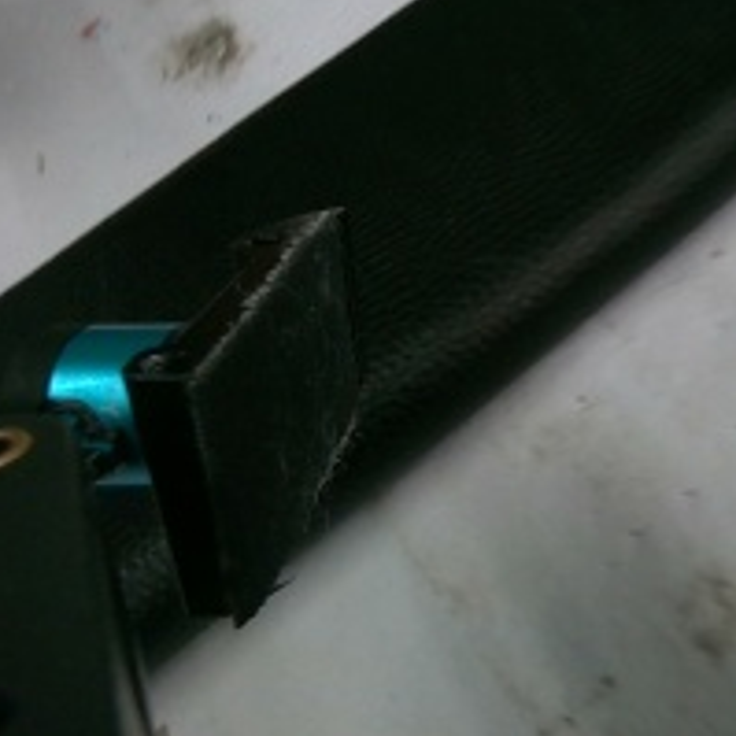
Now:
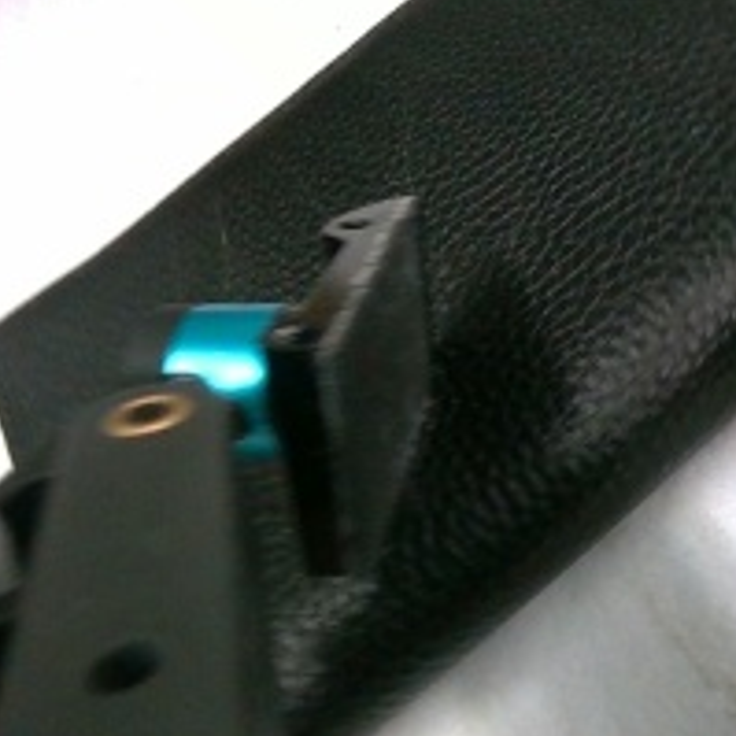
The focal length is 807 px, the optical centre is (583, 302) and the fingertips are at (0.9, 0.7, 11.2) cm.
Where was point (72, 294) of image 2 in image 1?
out of view
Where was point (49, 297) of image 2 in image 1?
out of view
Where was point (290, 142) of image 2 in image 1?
[173, 204]
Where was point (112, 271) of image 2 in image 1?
[13, 308]
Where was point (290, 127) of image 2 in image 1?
[175, 191]
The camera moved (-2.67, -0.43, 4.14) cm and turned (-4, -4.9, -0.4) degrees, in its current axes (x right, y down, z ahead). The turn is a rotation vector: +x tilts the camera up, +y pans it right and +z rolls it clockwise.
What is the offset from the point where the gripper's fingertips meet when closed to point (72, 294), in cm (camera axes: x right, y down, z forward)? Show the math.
In image 1: out of view, so can't triangulate
Estimated depth ≈ 12.9 cm
Right of the camera = (x - centre x) * depth / focal length = (72 - 583) * 12.9 / 807 = -8.2 cm
Down from the camera = (y - centre y) * depth / focal length = (294 - 302) * 12.9 / 807 = -0.1 cm
From the fingertips = (right, down, depth) - fingertips = (-8.2, -0.1, 12.9) - (0.9, 0.7, 11.2) = (-9.1, -0.8, 1.7) cm
Would closing now pinch that exact spot? no
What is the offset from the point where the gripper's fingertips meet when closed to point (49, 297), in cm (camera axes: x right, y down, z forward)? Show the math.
In image 1: out of view, so can't triangulate
Estimated depth ≈ 13.0 cm
Right of the camera = (x - centre x) * depth / focal length = (49 - 583) * 13.0 / 807 = -8.6 cm
Down from the camera = (y - centre y) * depth / focal length = (297 - 302) * 13.0 / 807 = -0.1 cm
From the fingertips = (right, down, depth) - fingertips = (-8.6, -0.1, 13.0) - (0.9, 0.7, 11.2) = (-9.5, -0.8, 1.8) cm
Would closing now pinch that exact spot? no
